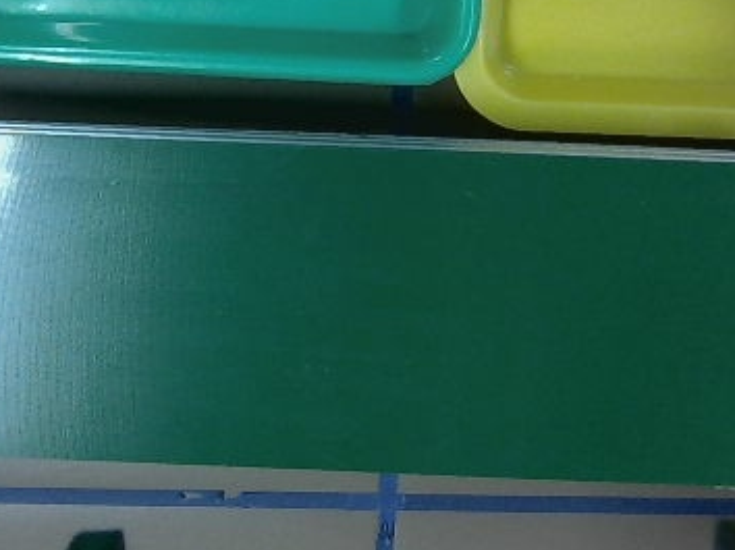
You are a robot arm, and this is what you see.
1. Depth reading at the point at [100, 387] (m)? Format: JSON
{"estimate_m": 0.431}
2. How far is the point at [216, 432] from where the picture was taken (m)? Format: JSON
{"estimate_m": 0.437}
3. does the point at [223, 472] exceed 0.2 m in distance from the camera
Format: JSON
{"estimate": true}
4. Report the depth value at the point at [515, 424]. Measure in m. Format: JSON
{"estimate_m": 0.437}
